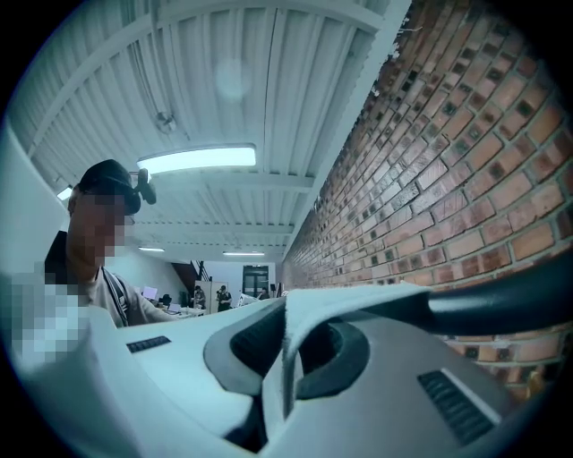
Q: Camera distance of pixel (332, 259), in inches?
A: 41.0 in
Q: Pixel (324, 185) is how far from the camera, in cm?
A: 121.7 cm
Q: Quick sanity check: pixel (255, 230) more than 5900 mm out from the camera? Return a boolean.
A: false
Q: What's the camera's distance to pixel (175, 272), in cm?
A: 547.0 cm
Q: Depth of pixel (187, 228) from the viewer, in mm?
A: 2775 mm
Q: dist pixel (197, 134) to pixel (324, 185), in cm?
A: 138.7 cm
